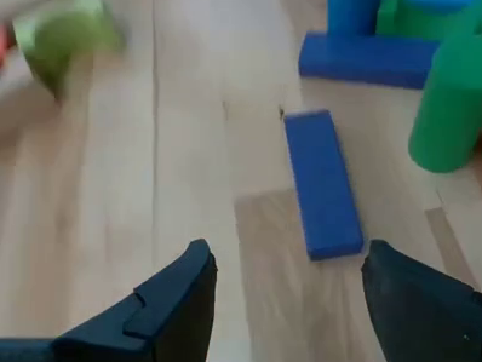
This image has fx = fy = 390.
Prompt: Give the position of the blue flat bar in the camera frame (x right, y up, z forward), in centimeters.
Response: (3.3, -0.3, 18.0)

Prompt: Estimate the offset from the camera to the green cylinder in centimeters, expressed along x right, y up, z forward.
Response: (7.9, 3.6, 14.7)

